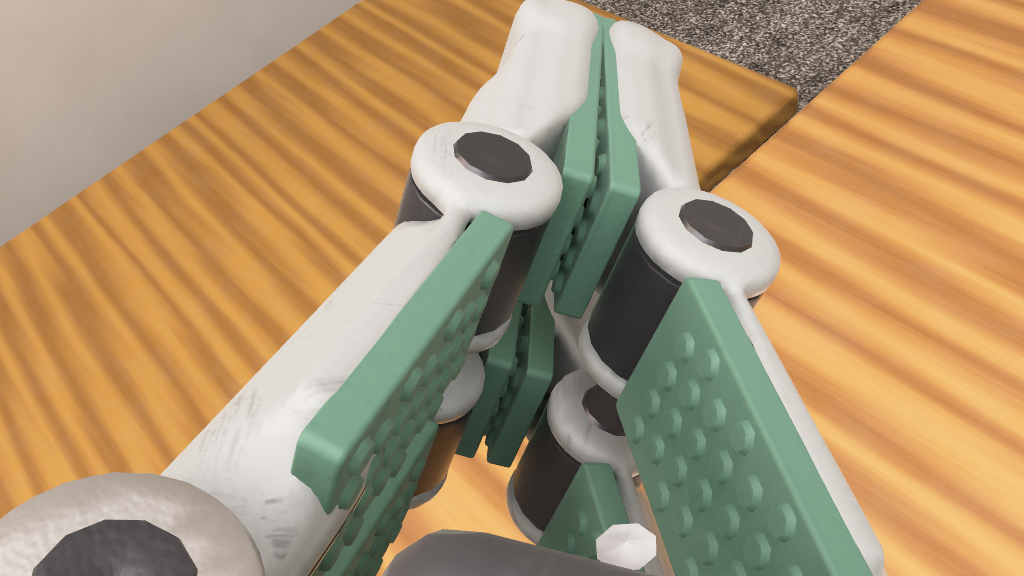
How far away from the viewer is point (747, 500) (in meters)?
0.074

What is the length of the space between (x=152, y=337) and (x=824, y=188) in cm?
93.1

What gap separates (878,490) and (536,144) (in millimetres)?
617

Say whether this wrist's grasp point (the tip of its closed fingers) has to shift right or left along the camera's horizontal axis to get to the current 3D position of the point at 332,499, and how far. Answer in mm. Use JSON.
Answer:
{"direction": "left", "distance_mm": 18}

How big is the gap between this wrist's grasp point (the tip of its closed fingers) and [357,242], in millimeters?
1193

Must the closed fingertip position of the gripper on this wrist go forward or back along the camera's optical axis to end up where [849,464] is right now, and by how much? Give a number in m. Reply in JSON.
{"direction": "forward", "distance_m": 0.520}

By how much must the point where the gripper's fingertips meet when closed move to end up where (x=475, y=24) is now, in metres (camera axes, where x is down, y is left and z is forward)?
(-0.455, 0.070, 1.455)

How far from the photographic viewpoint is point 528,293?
107 millimetres

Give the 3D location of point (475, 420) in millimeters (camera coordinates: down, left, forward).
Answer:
(18, 5, 122)

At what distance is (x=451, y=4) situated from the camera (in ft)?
5.410

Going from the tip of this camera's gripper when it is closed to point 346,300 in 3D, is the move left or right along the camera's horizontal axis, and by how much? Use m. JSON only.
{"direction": "left", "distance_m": 0.019}

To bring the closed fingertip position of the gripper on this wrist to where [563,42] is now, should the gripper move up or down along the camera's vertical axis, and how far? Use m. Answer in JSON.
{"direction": "up", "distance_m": 0.020}

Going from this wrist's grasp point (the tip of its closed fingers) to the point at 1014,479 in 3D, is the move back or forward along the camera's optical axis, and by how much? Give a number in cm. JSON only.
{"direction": "forward", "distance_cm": 48.6}

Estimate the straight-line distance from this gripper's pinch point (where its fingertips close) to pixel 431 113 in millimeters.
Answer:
1356

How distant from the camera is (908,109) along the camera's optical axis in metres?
0.865

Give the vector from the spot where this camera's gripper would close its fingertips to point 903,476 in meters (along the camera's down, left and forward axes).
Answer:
(0.147, -0.274, 0.505)

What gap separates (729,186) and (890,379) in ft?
0.816

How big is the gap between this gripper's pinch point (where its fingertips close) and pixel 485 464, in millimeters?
609

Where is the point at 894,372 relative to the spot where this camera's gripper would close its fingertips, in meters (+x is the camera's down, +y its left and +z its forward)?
(0.077, -0.290, 0.558)

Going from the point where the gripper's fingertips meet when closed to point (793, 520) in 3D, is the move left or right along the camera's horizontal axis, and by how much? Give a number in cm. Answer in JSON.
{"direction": "right", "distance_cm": 1.7}
